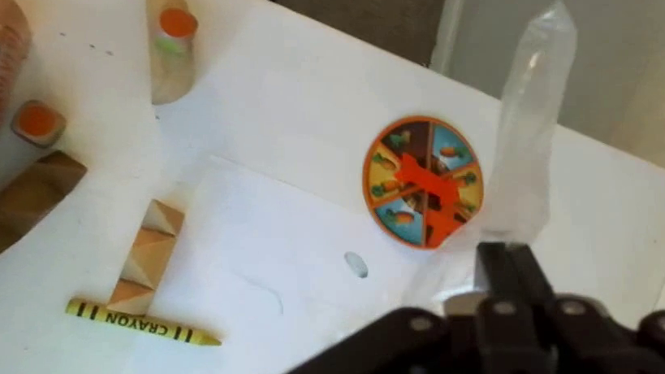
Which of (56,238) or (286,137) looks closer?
(56,238)

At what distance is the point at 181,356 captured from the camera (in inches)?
13.86

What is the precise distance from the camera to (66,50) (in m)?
0.358

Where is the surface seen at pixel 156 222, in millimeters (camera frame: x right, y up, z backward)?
(-98, -20, -344)

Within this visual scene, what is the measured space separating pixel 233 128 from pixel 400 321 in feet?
0.922

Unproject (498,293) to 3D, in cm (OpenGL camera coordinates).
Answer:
(3.8, -2.4, -13.2)

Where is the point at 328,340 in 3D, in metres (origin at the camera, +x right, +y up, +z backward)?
(-0.002, -0.099, -0.381)

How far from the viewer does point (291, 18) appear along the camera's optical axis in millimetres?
404

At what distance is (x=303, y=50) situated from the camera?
0.404 metres

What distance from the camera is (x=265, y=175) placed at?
38.3 centimetres

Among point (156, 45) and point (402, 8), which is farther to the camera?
point (402, 8)

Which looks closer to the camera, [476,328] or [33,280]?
[476,328]

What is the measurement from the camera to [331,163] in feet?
1.306

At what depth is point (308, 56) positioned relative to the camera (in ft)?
1.325

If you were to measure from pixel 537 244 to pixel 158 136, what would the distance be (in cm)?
28.1

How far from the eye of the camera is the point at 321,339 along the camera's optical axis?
37.9cm

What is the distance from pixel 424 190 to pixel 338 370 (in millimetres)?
320

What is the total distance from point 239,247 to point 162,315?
2.29 inches

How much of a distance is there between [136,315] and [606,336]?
28.8cm

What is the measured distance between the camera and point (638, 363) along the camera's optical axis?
0.095 metres

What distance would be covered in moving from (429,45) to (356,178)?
1295mm

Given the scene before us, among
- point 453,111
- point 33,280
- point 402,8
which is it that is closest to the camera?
point 33,280

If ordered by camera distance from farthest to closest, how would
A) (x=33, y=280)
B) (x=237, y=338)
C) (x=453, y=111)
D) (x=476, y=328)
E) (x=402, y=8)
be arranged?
1. (x=402, y=8)
2. (x=453, y=111)
3. (x=237, y=338)
4. (x=33, y=280)
5. (x=476, y=328)
